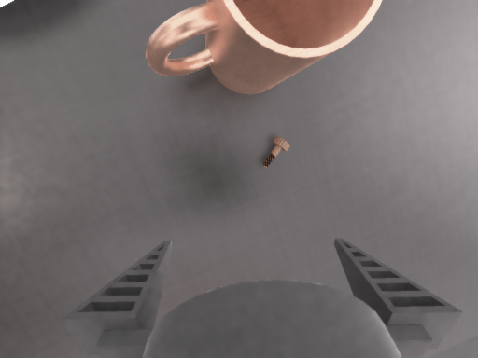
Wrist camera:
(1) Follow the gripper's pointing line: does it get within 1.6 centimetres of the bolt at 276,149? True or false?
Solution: false
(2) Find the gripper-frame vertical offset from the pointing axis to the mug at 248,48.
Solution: 9.3 centimetres up
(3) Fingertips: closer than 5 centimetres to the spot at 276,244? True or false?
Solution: false
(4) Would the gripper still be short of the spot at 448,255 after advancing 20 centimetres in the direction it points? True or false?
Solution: false
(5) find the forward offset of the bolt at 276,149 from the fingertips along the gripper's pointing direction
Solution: roughly 8.6 centimetres
